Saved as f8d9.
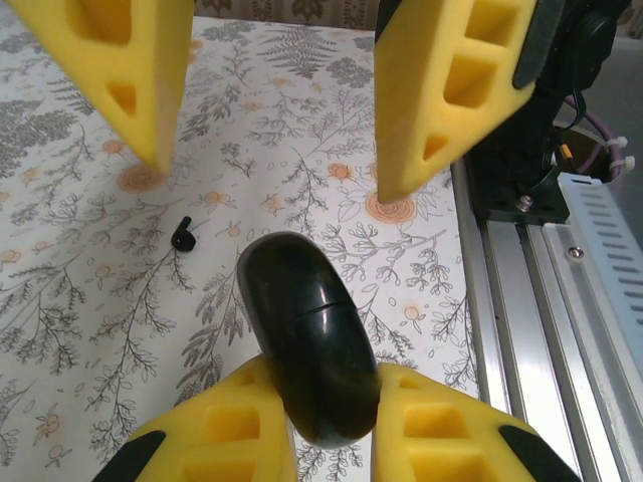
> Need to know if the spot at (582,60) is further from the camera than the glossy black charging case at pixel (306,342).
Yes
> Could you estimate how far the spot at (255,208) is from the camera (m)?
0.300 meters
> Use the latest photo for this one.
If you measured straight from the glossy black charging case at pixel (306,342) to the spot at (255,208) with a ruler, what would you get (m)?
0.242 meters
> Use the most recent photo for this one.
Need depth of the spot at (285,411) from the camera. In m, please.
0.073 meters
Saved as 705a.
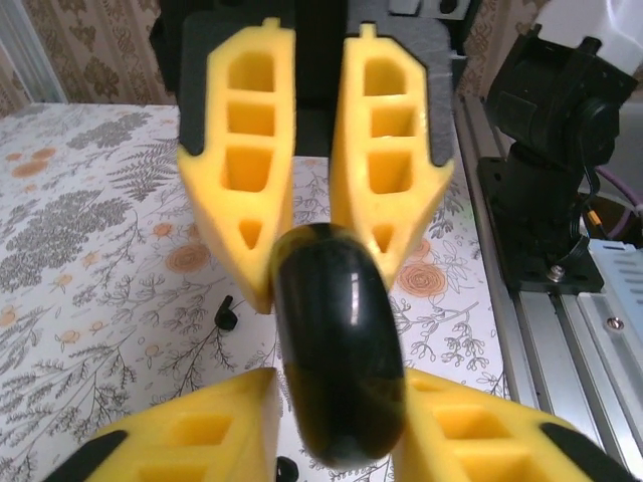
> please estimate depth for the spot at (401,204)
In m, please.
0.087 meters
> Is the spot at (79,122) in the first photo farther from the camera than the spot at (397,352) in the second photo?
Yes
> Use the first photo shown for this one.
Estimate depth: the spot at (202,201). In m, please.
0.303 meters
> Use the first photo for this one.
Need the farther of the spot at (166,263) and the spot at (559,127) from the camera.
The spot at (559,127)
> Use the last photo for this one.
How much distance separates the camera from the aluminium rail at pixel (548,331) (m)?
0.274 meters
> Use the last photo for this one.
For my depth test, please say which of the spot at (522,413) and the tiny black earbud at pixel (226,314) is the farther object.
The tiny black earbud at pixel (226,314)
